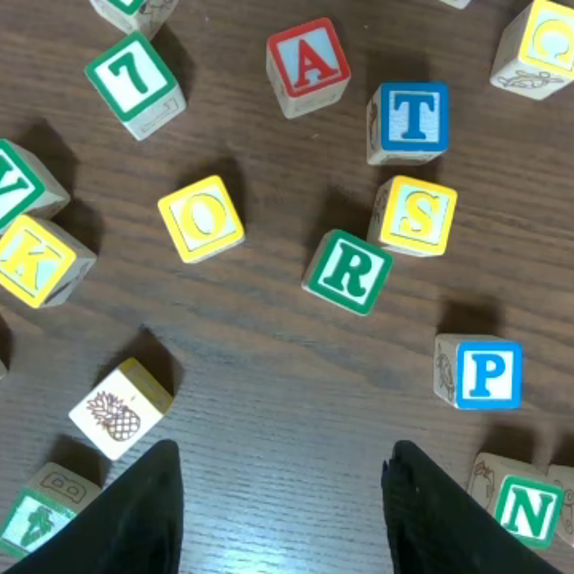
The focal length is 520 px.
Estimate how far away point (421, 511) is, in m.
0.072
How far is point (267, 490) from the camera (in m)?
0.258
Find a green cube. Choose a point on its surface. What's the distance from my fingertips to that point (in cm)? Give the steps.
Where the fingertips would meet: at (274, 470), depth ≈ 9.5 cm
Green cube: at (348, 270), depth ≈ 22.7 cm
Forward = object depth − fingertip depth = 22.7 − 9.5 = 13.2 cm
Right of the fingertips ≈ 3.1 cm
Down from the fingertips ≈ -4.1 cm
Distance = √(forward² + right² + down²) = √(13.2² + 3.1² + (-4.1)²) = 14.2 cm
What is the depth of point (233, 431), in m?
0.256
